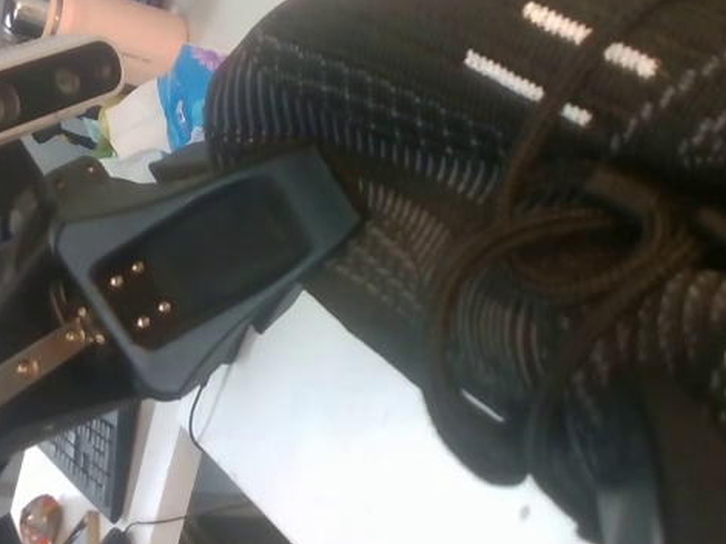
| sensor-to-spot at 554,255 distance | 154 millimeters |
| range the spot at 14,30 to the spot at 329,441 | 719 millimeters |
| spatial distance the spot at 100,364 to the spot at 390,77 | 105 millimeters |
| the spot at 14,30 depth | 1148 millimeters |
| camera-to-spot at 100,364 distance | 230 millimeters |
